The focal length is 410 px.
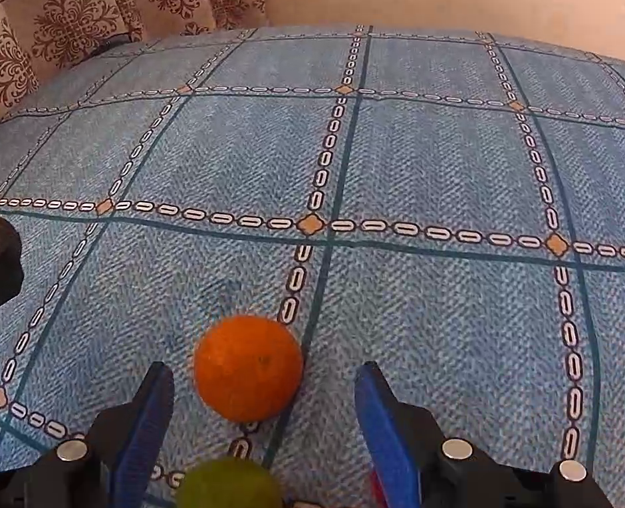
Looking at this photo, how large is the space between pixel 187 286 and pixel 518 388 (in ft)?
0.507

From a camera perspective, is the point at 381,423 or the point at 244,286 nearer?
the point at 381,423

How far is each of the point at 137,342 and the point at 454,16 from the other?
3.272 ft

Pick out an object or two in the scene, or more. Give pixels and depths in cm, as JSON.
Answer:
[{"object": "green fruit", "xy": [229, 505], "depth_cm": 10.3}, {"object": "orange", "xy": [249, 367], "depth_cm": 13.0}]

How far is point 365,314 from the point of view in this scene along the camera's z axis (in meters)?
0.171

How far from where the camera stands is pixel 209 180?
231 mm

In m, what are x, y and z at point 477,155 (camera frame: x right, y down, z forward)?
(0.098, -0.058, 0.223)

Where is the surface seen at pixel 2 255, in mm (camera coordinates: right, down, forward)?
(-118, -1, 124)

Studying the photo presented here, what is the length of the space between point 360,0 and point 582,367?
98.4 cm

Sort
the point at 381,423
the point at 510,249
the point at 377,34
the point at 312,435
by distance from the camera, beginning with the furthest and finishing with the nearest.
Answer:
the point at 377,34 → the point at 510,249 → the point at 312,435 → the point at 381,423

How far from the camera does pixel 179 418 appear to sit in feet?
0.487

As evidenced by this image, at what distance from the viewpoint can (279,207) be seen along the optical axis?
0.214 metres

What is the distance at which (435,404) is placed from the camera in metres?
0.143

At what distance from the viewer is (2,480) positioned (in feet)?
0.191

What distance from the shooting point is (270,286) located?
0.184 meters

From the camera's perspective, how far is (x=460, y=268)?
18.0 cm

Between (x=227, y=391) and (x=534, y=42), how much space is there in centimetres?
42.9

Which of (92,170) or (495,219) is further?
(92,170)
